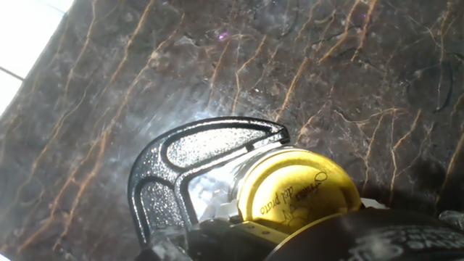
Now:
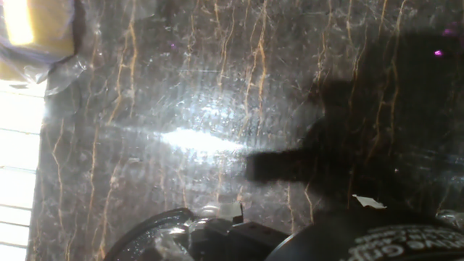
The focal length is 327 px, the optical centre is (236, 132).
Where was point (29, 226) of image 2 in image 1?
[24, 77]
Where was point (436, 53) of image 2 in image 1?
out of view
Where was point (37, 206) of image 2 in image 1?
[46, 56]
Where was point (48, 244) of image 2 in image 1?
[38, 107]
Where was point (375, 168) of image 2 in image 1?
out of view
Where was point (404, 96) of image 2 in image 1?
out of view
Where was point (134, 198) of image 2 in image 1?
[171, 86]
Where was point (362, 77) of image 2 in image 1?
out of view
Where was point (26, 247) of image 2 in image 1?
[8, 102]
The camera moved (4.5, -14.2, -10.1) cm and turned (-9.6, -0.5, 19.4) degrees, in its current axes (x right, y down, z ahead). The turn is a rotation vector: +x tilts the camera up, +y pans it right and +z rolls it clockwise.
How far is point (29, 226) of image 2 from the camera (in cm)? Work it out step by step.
Same point in image 1: (24, 77)
Lens distortion: small
Corrected for the turn = (24, 77) rotated by (9.6, 0.5, -19.4) degrees = (7, 96)
Shift in y = 96 - 226 = -130 px
Pixels from centre = 96 - 132 = -36 px
Depth = (focal length * move down - pixels from centre * move ahead) / shift = (327 * (-14.2) - (-36) * (-10.1)) / (-130) = (-4643.4 - 363.6) / (-130) = -5007 / (-130) = 38.5 cm
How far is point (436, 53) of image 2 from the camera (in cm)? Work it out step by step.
Same point in image 1: out of view, so can't triangulate
Estimated depth ~ 36.1 cm
